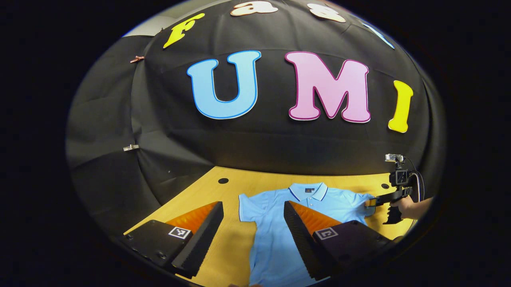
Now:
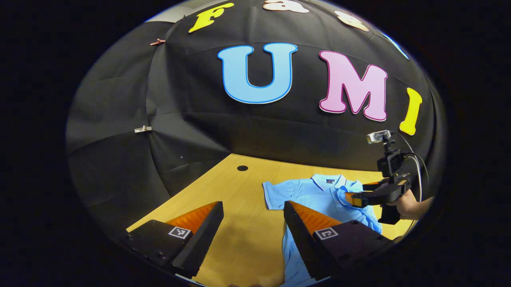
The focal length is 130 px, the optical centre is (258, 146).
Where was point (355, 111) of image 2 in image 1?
[331, 115]
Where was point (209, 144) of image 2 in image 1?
[193, 158]
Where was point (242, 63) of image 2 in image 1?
[209, 78]
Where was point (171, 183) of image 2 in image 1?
[161, 196]
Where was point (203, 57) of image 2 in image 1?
[175, 74]
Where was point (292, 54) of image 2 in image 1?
[256, 62]
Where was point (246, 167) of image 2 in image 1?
[227, 180]
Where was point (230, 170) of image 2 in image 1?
[211, 183]
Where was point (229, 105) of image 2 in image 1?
[204, 121]
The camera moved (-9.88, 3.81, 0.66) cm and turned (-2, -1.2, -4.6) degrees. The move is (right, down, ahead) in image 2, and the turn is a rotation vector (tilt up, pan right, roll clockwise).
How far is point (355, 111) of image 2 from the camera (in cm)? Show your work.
In image 1: (331, 115)
Lens distortion: too large to triangulate
Depth: about 38.4 cm
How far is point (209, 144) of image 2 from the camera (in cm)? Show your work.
In image 1: (193, 158)
Lens distortion: too large to triangulate
Depth: about 67.3 cm
